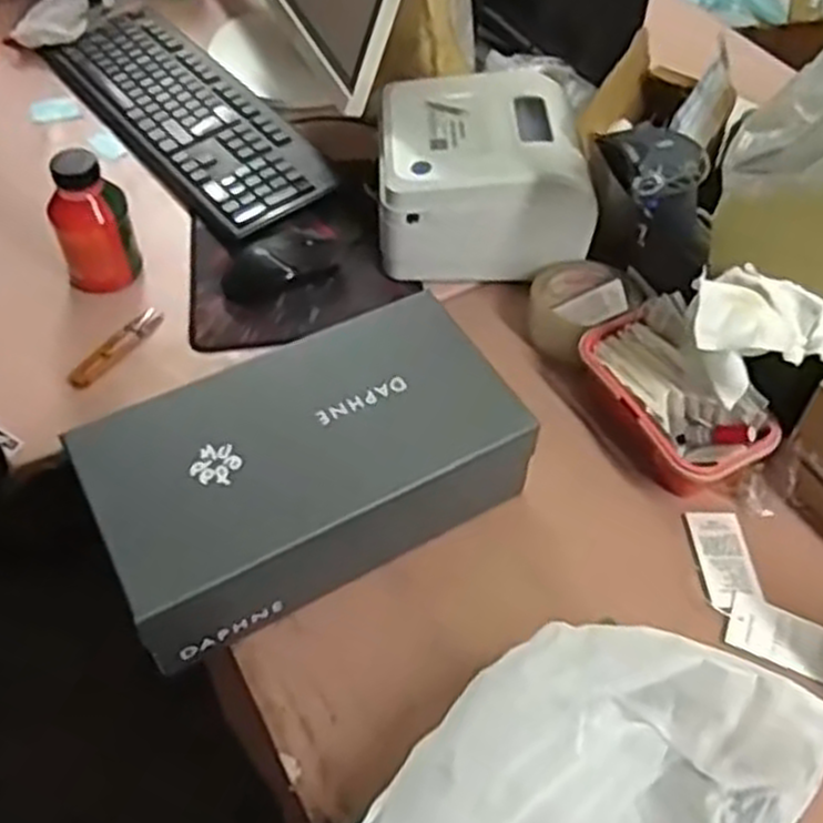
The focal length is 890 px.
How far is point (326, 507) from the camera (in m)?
0.600
